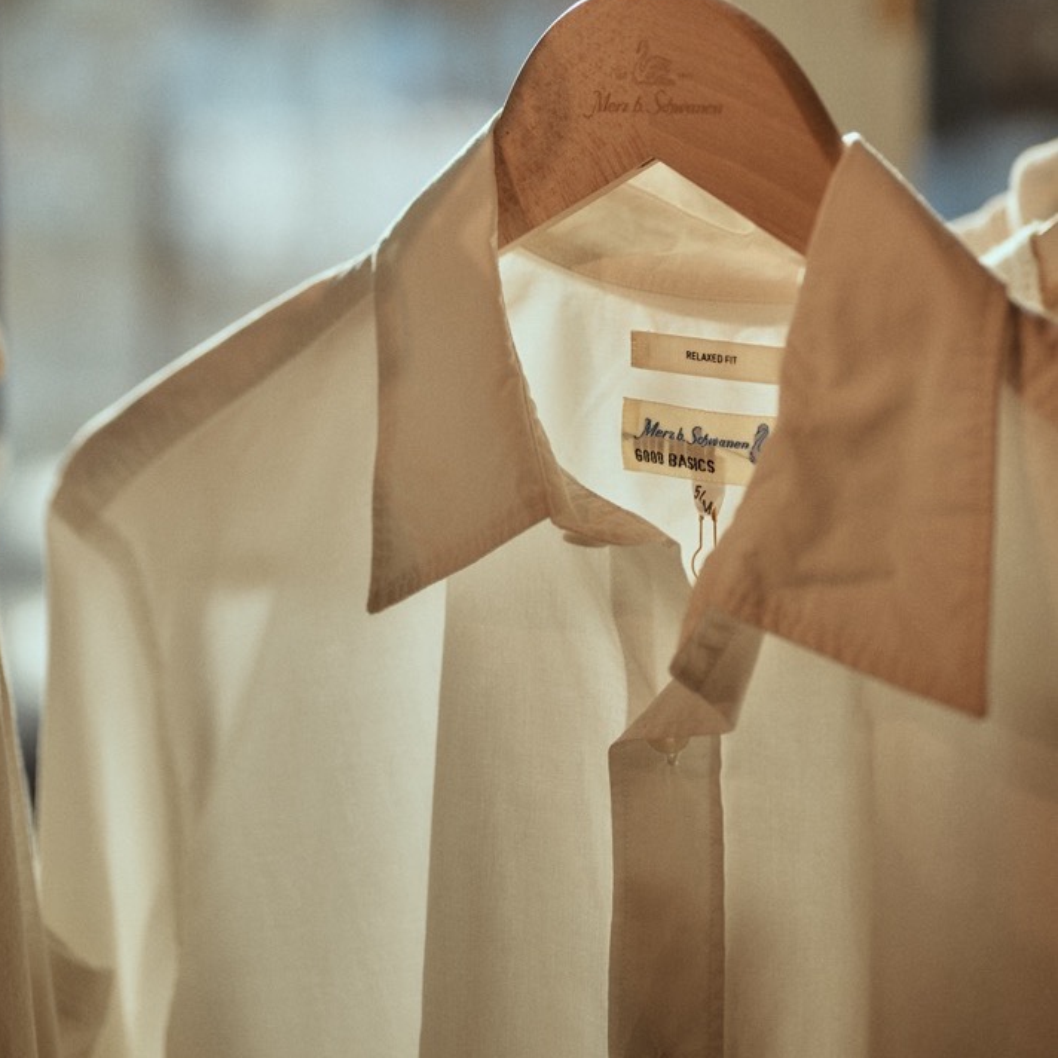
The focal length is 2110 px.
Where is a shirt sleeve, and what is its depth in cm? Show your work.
Location: (104, 800)
Edge pixels: (91, 519), (118, 1054)
Apparent span = √((118 − 91)² + (1054 − 519)²) = 536 px
Actual span ≈ 23.3 cm
Depth = focal length × actual span / apparent span = 2110 × 23.3 / 536 = 91.7 cm
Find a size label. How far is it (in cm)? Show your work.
Location: (706, 357)
Edge pixels: (632, 348), (779, 366)
Apparent span = √((779 − 632)² + (366 − 348)²) = 148 px
Actual span ≈ 6.5 cm
Depth = focal length × actual span / apparent span = 2110 × 6.5 / 148 = 92.7 cm
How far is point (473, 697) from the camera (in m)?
0.887
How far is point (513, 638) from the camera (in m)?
0.891
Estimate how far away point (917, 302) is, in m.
0.773
